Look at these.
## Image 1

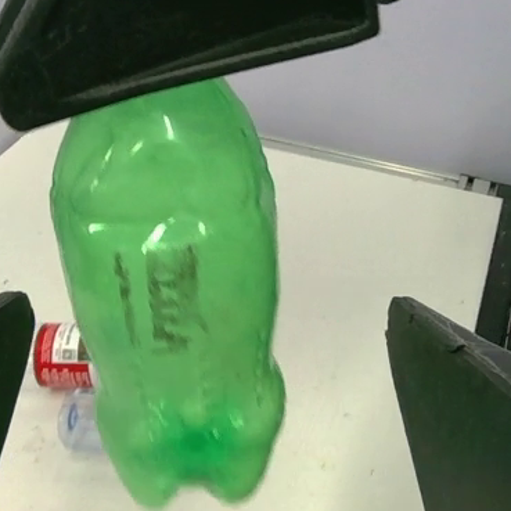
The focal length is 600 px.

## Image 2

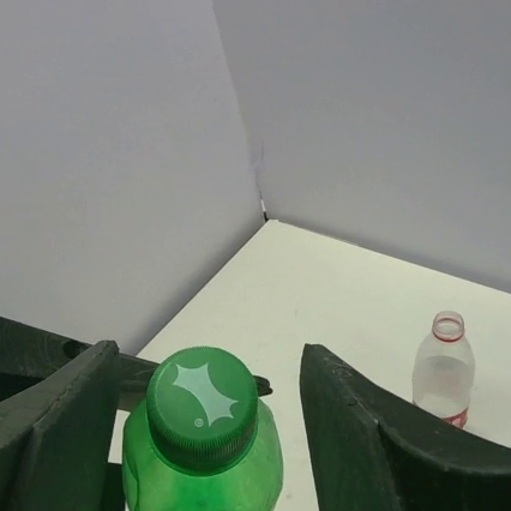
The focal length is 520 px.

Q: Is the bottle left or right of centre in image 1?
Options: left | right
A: left
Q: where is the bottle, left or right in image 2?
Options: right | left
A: right
